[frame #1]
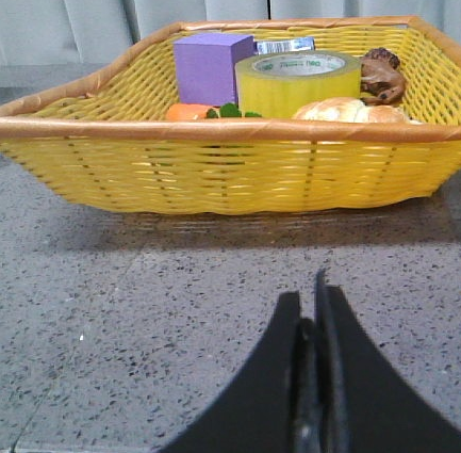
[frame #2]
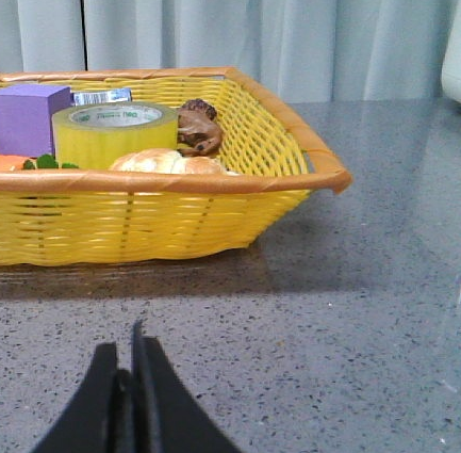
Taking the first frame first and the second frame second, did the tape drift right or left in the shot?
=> Left
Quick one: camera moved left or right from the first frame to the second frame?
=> Right
